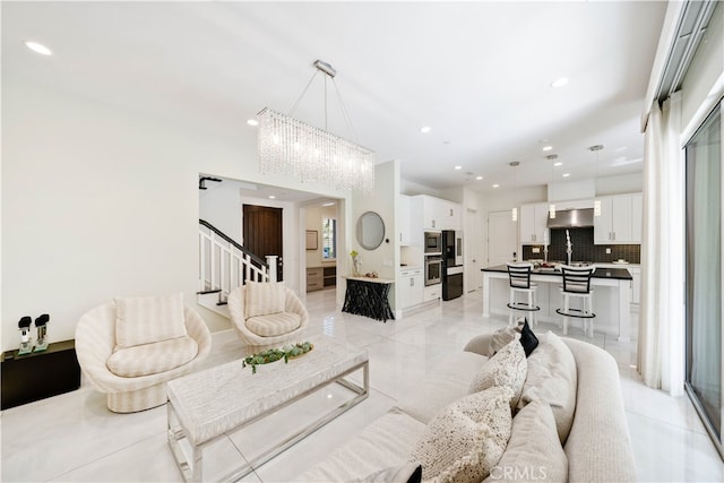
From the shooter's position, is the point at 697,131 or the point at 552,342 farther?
the point at 697,131

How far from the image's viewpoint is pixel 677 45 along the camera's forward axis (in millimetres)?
1819

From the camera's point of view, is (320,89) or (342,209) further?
(342,209)

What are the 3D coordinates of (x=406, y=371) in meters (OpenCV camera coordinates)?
(0.47, 1.38, 2.86)

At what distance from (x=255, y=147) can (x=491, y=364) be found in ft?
12.9

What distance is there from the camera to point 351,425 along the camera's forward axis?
2.02 metres

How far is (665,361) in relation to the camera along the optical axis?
2.43 meters

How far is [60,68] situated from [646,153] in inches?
211

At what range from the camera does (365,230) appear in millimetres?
5457

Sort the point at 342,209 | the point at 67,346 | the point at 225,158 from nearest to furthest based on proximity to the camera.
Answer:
1. the point at 67,346
2. the point at 225,158
3. the point at 342,209

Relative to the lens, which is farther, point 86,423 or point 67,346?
point 67,346

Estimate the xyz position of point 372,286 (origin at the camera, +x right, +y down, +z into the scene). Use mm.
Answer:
(197, 828, 4945)

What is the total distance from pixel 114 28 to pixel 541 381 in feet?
11.1

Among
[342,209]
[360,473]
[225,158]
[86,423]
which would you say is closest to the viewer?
[360,473]

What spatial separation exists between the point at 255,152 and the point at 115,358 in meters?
2.91

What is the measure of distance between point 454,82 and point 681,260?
8.41 ft

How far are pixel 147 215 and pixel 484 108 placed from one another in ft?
13.2

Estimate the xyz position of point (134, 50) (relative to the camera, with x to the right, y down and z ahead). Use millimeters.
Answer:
(-1756, -1473, 2082)

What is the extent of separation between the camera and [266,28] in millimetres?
1922

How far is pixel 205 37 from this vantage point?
1.98m

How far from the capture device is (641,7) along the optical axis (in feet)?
5.73

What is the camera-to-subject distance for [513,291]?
471 centimetres

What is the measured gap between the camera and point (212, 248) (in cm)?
384
